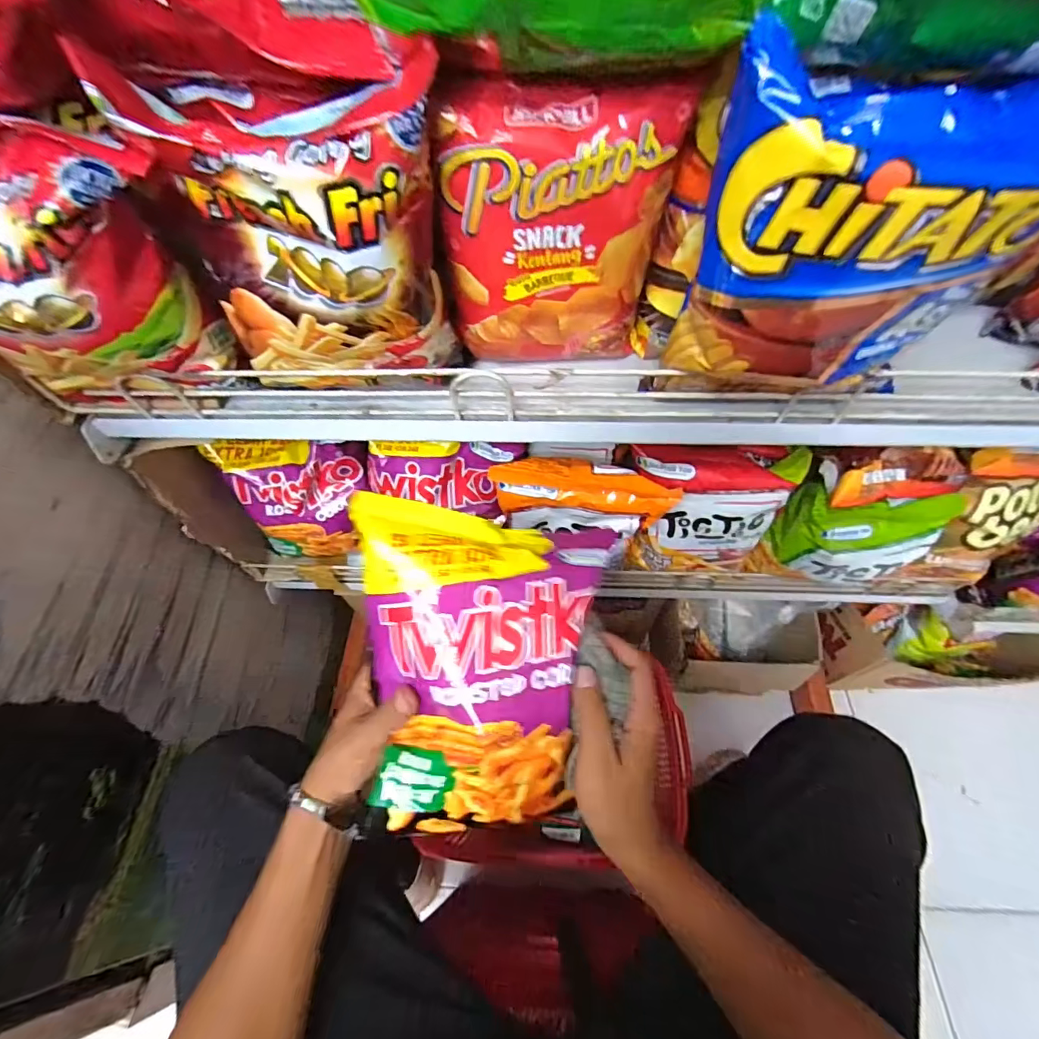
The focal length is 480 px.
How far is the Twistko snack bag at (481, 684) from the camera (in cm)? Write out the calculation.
Edge pixels: (443, 508), (443, 833)
Actual size: about 22.5 cm
Size in pixels = 833 - 508 = 325 px
Depth = focal length * actual size / size in pixels = 480 * 22.5 / 325 = 33.2 cm
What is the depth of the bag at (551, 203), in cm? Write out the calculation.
Edge pixels: (566, 80), (566, 360)
Actual size: about 17.8 cm
Size in pixels = 360 - 80 = 280 px
Depth = focal length * actual size / size in pixels = 480 * 17.8 / 280 = 30.5 cm
